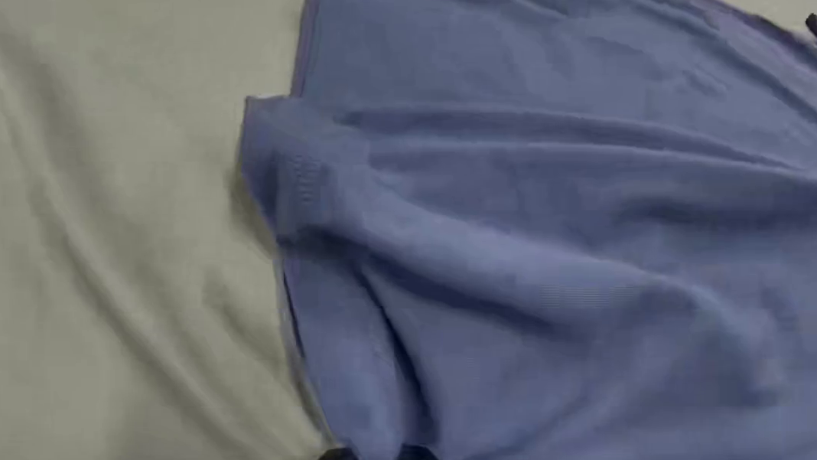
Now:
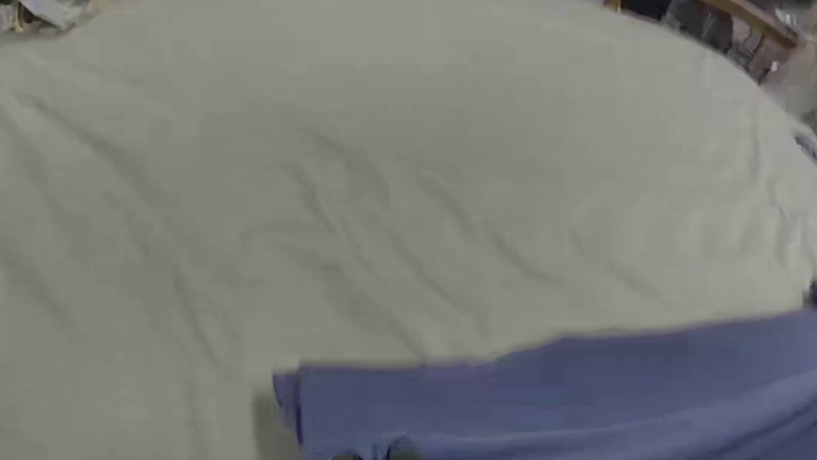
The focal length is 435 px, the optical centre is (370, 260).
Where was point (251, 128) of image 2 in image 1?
[238, 7]
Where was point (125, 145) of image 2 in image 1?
[58, 55]
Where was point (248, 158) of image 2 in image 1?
[224, 52]
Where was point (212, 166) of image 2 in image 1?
[165, 70]
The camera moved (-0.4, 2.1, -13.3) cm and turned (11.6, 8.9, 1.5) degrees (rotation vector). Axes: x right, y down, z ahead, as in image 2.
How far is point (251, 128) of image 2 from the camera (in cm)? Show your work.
Same point in image 1: (238, 7)
Lens distortion: too large to triangulate
Estimated depth: about 33.1 cm
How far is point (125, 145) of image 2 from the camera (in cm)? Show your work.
Same point in image 1: (58, 55)
Lens distortion: too large to triangulate
Estimated depth: about 30.0 cm
